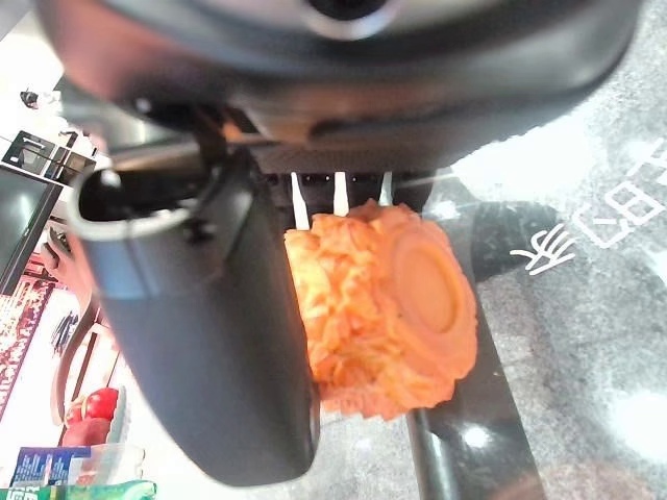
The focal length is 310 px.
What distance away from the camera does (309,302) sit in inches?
3.28

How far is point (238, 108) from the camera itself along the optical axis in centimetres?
4.7

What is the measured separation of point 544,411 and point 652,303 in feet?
0.15

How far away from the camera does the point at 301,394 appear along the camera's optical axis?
0.06 m

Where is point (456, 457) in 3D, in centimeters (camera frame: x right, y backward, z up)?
(4.8, -11.9, -7.5)

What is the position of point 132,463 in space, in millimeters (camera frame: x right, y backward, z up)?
(-234, -371, -239)

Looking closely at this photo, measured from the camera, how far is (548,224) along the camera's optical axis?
0.12 m

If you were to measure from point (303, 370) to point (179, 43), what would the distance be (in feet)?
0.19

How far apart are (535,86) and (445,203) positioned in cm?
11.5

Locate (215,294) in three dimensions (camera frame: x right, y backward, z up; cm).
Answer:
(-1.5, -4.2, -0.4)

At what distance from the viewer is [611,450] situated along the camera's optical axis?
0.288 feet

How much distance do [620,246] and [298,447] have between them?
11.5cm

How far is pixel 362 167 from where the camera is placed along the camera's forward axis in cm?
7.6

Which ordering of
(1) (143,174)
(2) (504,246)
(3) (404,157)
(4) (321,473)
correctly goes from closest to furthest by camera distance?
1. (1) (143,174)
2. (3) (404,157)
3. (2) (504,246)
4. (4) (321,473)

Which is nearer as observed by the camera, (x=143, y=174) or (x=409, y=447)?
(x=143, y=174)

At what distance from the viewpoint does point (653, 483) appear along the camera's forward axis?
0.259 ft

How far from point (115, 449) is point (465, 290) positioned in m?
0.46

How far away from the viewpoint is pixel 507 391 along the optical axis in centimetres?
11.3

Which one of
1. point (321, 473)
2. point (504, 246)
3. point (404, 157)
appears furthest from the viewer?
point (321, 473)

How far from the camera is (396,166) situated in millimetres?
74

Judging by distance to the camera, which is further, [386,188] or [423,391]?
[386,188]

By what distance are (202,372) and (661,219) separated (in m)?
0.13

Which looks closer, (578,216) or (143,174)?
(143,174)
